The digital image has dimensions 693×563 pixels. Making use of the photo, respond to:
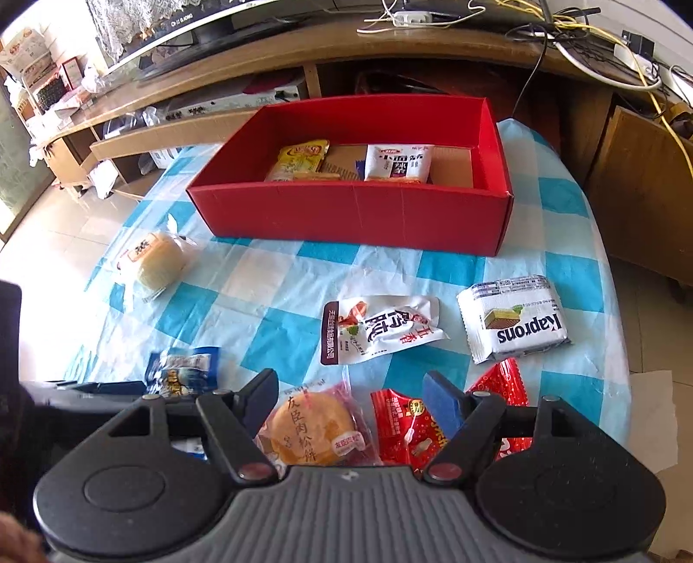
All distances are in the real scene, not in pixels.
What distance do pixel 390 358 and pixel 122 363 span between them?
9.98 inches

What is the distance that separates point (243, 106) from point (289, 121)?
0.143 meters

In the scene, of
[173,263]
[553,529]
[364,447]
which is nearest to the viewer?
[553,529]

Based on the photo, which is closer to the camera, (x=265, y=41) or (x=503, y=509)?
(x=503, y=509)

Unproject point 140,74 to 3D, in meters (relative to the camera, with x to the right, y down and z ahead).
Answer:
(-0.586, -0.636, 0.591)

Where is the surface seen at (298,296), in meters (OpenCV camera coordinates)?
(-0.042, -0.004, 0.266)

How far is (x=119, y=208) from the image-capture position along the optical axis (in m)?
0.943

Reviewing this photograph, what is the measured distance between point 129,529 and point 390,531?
0.043 m

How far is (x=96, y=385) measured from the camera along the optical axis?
18.3 centimetres

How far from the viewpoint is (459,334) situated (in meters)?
0.225

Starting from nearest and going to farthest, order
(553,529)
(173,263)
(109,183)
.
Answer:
(553,529) < (173,263) < (109,183)

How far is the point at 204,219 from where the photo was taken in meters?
0.300

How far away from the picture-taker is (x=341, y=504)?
4.8cm

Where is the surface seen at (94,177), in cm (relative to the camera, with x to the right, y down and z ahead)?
(-85.5, -41.2, 77.0)

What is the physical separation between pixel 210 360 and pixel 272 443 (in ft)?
0.307

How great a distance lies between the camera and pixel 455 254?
0.860 ft

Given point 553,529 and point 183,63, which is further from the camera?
point 183,63

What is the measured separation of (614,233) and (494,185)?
11.17 inches

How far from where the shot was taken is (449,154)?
338 mm

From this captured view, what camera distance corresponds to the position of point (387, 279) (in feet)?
0.856

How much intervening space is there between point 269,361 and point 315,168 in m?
0.229

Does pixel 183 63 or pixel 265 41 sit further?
pixel 183 63

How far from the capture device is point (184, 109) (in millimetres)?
474
